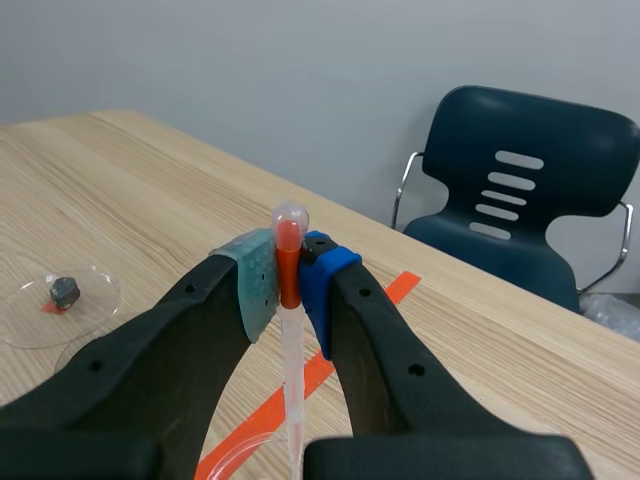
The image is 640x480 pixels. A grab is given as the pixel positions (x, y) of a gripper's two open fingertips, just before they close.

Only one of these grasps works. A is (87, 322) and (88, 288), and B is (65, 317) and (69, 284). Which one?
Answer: B

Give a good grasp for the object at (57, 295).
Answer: [[38, 309], [94, 291]]

